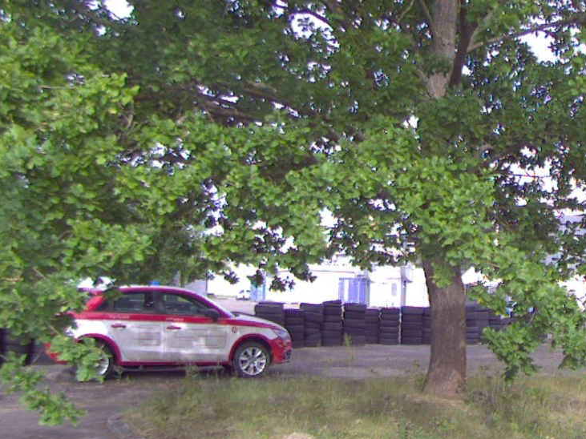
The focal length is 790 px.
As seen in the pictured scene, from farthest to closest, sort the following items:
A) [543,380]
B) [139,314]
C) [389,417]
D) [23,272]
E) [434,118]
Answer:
1. [139,314]
2. [543,380]
3. [389,417]
4. [434,118]
5. [23,272]

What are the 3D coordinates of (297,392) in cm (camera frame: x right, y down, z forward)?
(6, 181, 853)

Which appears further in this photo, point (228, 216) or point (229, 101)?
point (229, 101)

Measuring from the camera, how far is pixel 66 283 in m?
4.37

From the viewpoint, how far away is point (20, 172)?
4.64 metres

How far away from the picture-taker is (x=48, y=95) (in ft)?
14.9

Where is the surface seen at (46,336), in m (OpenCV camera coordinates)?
(-1.15, 0.54, 3.95)

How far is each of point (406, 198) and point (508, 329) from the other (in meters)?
2.01

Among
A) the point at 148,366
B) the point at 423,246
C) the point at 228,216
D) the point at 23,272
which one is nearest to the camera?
the point at 23,272

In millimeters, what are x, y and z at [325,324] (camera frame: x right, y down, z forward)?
(856, 2614, 20256)

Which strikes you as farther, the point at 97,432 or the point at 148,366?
the point at 148,366

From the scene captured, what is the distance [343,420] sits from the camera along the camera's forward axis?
7.24 metres

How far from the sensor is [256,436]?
250 inches

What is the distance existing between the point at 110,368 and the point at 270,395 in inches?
209

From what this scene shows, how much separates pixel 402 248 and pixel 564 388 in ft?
19.3

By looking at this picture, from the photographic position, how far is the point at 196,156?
16.4 ft

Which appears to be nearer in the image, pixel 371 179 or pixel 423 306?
pixel 371 179

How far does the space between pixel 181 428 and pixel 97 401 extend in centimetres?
296

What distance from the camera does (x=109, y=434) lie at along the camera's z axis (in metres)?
7.90

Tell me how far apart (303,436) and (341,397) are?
5.92 feet

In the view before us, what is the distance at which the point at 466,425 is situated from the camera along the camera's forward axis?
6.81 m

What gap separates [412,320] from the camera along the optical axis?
21650 millimetres

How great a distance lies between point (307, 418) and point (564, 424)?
2.41 meters
